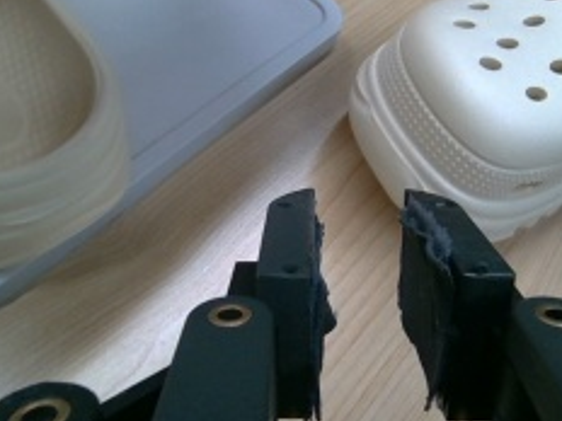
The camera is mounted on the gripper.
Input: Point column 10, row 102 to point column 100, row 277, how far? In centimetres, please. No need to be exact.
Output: 7
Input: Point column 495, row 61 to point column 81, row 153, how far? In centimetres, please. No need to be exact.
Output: 14
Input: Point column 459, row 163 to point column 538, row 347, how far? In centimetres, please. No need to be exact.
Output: 13
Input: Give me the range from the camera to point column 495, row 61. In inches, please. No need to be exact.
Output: 7
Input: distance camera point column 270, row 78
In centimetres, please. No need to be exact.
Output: 26
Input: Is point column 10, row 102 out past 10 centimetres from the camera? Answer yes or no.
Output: yes
